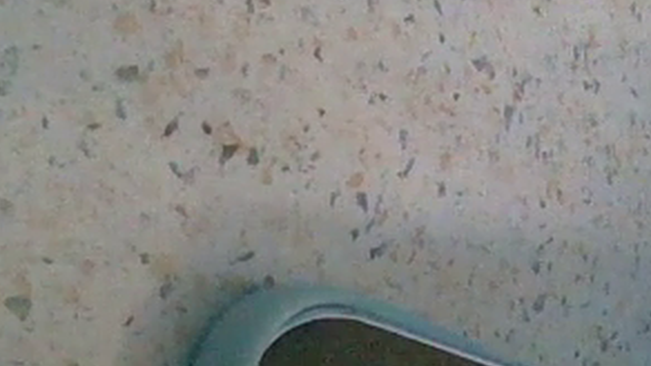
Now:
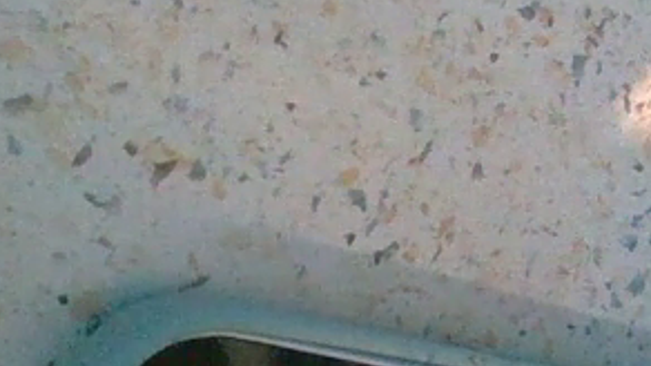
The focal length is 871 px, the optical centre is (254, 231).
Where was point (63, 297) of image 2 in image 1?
[145, 256]
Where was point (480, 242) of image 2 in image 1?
[440, 251]
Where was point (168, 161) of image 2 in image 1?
[232, 144]
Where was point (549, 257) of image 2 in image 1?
[484, 271]
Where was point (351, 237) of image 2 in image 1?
[355, 233]
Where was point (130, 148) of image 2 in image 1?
[206, 127]
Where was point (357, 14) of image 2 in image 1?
[370, 43]
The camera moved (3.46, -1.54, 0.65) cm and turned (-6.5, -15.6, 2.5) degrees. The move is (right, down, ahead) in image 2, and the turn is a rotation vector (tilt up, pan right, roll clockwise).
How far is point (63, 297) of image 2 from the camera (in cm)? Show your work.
Same point in image 1: (145, 256)
Lens distortion: small
With the camera's turn undone = (145, 256) rotated by (6.5, 15.6, -2.5) degrees = (383, 156)
Disparity in x = 383 - 63 = 320 px
Pixels from centre = 383 - 254 = 129 px
Depth = (focal length · move right - pixels from centre · move ahead) / disparity = (871 · 3.46 - 129 · 0.65) / 320 = (3013.66 - 83.85) / 320 = 2929.81 / 320 = 9.2 cm
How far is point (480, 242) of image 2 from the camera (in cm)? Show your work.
Same point in image 1: (440, 251)
Lens distortion: small
With the camera's turn undone = (440, 251) rotated by (6.5, 15.6, -2.5) degrees = (711, 134)
Disparity in x = 711 - 480 = 231 px
Pixels from centre = 711 - 254 = 457 px
Depth = (focal length · move right - pixels from centre · move ahead) / disparity = (871 · 3.46 - 457 · 0.65) / 231 = (3013.66 - 297.05) / 231 = 2716.61 / 231 = 11.8 cm
